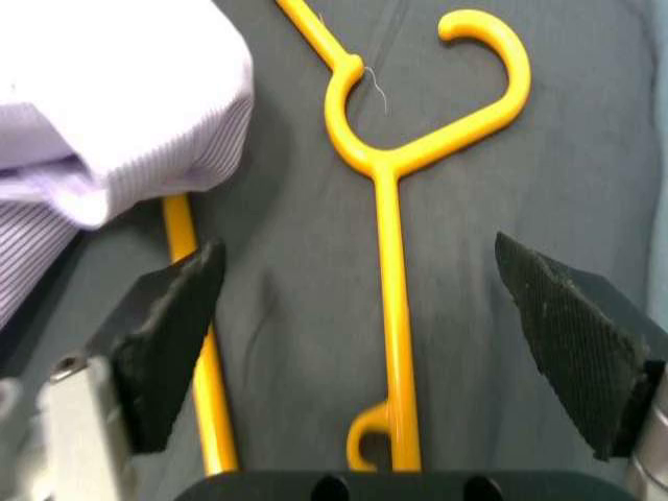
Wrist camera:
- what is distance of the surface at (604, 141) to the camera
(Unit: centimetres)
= 18.0
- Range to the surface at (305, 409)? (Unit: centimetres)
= 14.9
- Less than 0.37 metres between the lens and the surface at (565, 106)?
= Yes.
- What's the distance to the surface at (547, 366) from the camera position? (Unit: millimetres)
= 95
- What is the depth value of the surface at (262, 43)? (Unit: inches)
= 7.6
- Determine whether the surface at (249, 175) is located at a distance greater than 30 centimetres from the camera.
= No.
